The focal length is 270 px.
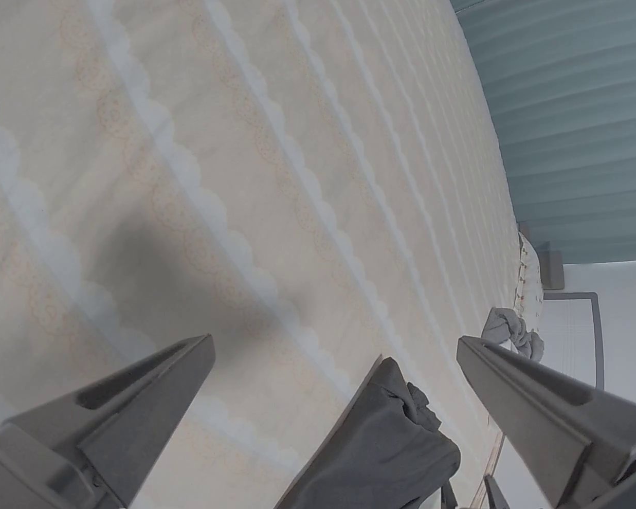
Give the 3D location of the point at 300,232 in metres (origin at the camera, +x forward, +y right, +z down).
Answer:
(0.189, -0.013, -0.015)

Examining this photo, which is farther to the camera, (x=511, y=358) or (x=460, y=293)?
(x=460, y=293)

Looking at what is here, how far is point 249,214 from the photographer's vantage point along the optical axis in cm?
16.2

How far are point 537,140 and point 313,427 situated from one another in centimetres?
166.9

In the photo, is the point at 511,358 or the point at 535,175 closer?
the point at 511,358

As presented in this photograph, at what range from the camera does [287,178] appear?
180 millimetres

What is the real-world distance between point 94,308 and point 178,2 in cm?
18.2

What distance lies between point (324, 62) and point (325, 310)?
0.21 metres

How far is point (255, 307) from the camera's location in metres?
0.17

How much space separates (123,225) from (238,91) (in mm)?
108

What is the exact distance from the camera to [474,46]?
0.97 m

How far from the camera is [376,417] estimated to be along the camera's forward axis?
220 millimetres

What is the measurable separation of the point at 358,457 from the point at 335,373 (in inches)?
3.57

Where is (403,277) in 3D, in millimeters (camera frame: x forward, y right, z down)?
(293, 96, 28)

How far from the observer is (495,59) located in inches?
37.79

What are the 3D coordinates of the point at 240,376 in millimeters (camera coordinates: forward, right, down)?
(157, -48, 75)

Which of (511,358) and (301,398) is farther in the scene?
(301,398)

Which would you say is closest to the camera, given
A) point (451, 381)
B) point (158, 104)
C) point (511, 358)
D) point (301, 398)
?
point (511, 358)

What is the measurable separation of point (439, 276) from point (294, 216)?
0.900 feet

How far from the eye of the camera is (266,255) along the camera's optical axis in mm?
170

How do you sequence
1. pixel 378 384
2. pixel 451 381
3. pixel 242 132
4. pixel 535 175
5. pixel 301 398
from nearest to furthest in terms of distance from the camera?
pixel 242 132
pixel 301 398
pixel 378 384
pixel 451 381
pixel 535 175

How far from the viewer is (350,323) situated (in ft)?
0.75

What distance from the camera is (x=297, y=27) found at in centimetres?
17.8
